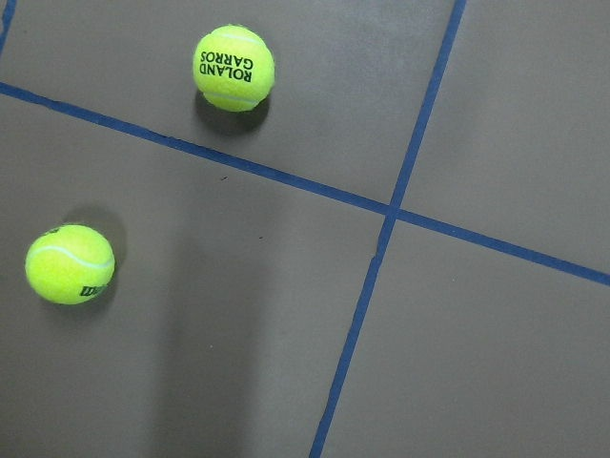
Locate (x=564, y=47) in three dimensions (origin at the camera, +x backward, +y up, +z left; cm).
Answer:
(-40.7, 16.7, -24.0)

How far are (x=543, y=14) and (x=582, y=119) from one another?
0.341ft

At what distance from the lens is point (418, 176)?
1.344ft

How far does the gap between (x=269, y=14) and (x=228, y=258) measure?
23.0 cm

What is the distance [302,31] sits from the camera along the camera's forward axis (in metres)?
0.410

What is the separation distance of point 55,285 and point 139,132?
155 mm

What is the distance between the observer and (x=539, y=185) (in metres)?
0.408

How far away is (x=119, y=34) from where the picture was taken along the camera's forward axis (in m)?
0.414

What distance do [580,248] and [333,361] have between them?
25.2 centimetres

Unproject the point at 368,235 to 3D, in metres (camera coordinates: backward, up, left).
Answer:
(-0.410, -0.007, -0.058)

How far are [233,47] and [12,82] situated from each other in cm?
23.1

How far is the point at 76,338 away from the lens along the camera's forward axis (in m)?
0.415

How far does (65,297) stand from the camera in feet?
1.182

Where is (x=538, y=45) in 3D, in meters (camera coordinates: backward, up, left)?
(-0.407, 0.169, -0.216)

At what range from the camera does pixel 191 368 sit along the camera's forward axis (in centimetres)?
41.3

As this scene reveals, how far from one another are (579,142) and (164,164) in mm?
386

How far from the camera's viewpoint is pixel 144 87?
1.356 feet

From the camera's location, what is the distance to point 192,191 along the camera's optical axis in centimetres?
41.3
